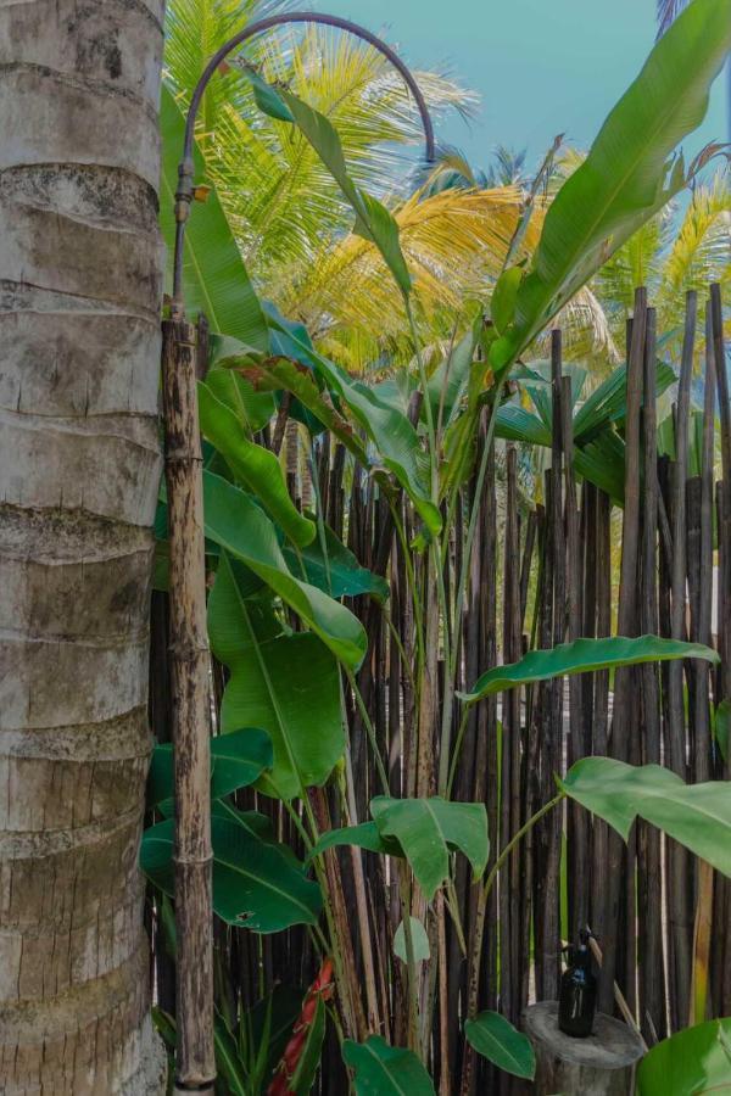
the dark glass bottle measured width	0.08 meters
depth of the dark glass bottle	2.49 meters
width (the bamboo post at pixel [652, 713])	0.03 meters
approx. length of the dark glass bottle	0.23 meters
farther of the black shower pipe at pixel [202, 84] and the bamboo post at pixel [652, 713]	the bamboo post
